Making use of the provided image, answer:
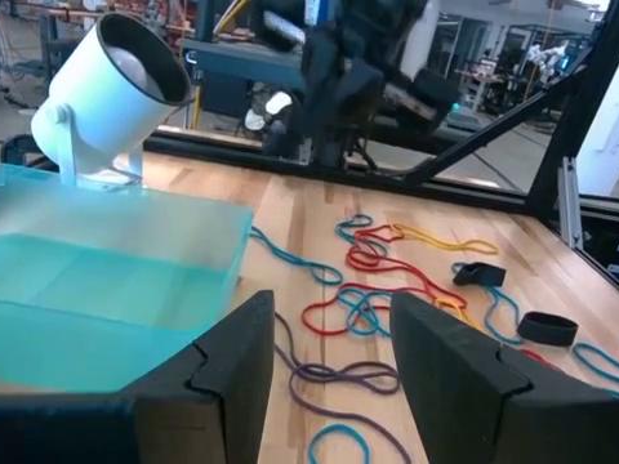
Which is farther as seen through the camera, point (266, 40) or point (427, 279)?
point (427, 279)

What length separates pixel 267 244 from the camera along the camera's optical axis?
0.463 m

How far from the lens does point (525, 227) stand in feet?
2.142

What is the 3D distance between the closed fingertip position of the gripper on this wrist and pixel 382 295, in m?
0.311

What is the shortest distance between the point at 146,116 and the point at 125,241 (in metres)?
0.126

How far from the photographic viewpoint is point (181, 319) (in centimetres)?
32.8

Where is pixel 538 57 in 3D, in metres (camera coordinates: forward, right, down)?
(3.635, 1.965, -1.501)

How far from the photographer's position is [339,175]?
687 mm

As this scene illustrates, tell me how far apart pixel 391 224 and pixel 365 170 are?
16.7 centimetres

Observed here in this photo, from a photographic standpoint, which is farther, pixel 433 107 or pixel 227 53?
pixel 227 53

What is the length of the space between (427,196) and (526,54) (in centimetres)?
371.0

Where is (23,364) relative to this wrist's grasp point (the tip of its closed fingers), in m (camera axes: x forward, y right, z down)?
(0.127, -0.174, 0.057)

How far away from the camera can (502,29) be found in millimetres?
3648

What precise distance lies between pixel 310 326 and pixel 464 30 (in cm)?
407.6

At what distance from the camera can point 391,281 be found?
1.437 feet

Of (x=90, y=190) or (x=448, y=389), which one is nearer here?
(x=448, y=389)

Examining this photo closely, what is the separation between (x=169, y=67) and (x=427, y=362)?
0.467 m

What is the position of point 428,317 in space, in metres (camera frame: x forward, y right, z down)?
(0.088, 0.025, 0.018)

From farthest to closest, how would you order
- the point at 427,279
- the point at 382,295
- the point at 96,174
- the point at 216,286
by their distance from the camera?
the point at 96,174
the point at 427,279
the point at 382,295
the point at 216,286

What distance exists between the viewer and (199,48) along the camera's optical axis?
3.508ft

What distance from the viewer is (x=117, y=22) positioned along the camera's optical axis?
416 mm

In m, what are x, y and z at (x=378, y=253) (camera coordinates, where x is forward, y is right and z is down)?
(0.490, 0.080, 0.025)

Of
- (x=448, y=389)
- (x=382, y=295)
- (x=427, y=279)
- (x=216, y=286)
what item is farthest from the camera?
(x=427, y=279)

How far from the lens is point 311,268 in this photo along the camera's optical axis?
1.422ft

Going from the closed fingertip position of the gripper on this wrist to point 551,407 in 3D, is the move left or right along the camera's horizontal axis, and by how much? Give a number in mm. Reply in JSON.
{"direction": "right", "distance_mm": 23}

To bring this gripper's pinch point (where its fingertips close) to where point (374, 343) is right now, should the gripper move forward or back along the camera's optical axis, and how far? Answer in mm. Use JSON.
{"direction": "forward", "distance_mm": 235}

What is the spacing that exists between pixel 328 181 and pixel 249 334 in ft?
2.043
